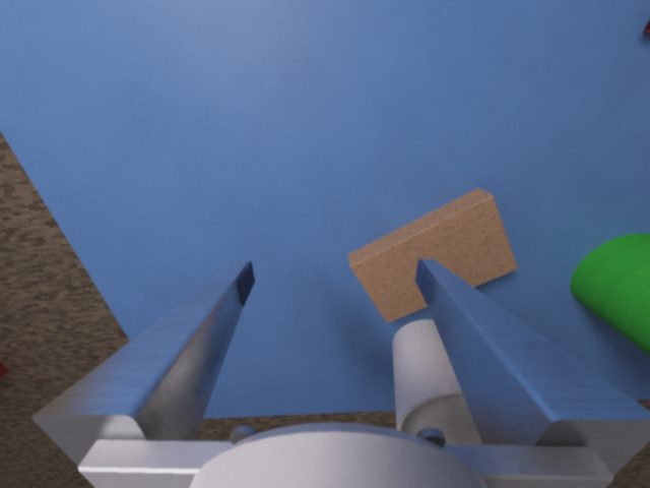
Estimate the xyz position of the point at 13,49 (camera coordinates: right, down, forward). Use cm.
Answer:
(-19.9, -12.4, 16.5)

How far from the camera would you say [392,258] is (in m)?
0.199

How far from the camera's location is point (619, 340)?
0.256 m

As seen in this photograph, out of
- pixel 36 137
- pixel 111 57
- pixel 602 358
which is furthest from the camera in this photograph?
pixel 602 358

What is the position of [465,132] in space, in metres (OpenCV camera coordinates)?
(0.097, -0.077, 0.178)

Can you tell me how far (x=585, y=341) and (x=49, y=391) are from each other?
2.264 metres

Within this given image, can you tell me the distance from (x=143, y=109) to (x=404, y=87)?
177mm

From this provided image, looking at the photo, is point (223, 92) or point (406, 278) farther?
point (406, 278)

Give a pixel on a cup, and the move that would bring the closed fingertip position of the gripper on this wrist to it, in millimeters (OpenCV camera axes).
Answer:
[427,382], offset (70, 87, 54)

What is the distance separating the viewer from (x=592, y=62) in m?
0.159

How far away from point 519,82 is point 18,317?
6.255ft

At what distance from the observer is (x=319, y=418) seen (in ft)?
4.809

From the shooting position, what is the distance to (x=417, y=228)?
194 millimetres

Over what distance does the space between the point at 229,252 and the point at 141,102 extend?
12.2 cm

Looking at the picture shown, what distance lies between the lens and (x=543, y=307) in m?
0.241

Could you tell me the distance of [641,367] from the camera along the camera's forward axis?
0.890ft

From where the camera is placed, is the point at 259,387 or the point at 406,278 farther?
the point at 259,387

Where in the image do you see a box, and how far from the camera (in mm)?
[442, 238], 190 mm

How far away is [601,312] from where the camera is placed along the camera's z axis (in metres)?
0.204
